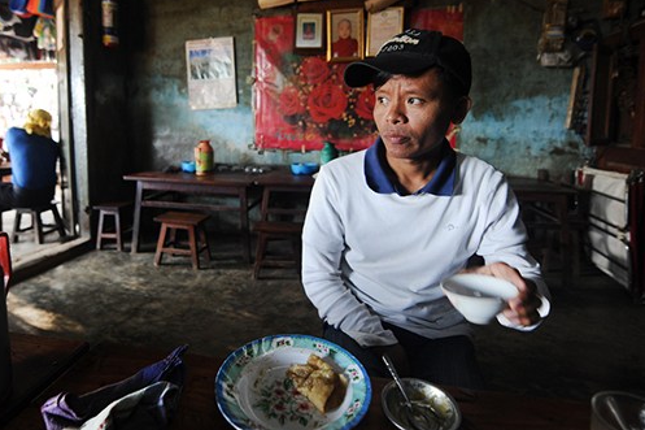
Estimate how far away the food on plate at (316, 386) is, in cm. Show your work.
Endpoints: (294, 364), (340, 404)
True size ≈ 14.8 cm
Size in the image = sqrt((340 - 294)^2 + (404 - 364)^2) = 61 px
Focal length ≈ 400 px
Depth = focal length * true size / size in the image = 400 * 14.8 / 61 = 97.0 cm
